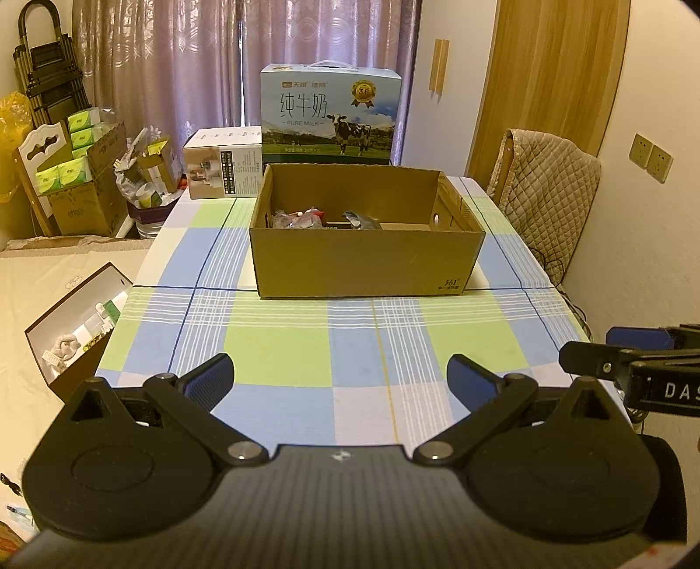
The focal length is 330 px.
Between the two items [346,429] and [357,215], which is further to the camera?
[357,215]

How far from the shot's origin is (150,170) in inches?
41.39

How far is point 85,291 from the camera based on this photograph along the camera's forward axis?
2.302 feet

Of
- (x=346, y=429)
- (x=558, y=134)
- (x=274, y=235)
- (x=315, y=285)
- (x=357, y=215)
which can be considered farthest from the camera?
(x=558, y=134)

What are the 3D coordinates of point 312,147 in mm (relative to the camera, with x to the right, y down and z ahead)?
(-58, -269, 635)

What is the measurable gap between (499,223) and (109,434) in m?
0.806

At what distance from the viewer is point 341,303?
50.3cm

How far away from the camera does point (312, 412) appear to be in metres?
0.364

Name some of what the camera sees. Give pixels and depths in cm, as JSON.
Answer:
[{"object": "checked tablecloth", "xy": [280, 346], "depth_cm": 43.5}, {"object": "open cardboard box", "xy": [368, 263], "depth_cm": 46.0}, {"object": "white box", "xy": [223, 169], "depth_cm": 65.8}, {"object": "milk carton", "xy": [330, 116], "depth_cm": 59.1}]

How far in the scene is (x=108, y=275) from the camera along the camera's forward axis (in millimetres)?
743

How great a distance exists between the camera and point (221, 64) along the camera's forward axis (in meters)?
1.275

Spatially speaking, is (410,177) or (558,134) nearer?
(410,177)

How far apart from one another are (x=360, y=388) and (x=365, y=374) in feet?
0.069

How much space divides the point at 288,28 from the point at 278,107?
105.1 cm

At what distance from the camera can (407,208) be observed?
645 mm

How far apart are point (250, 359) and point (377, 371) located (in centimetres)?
16.9

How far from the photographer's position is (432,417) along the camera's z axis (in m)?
0.363

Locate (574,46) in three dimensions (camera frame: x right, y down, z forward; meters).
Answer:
(0.673, -0.666, 0.571)
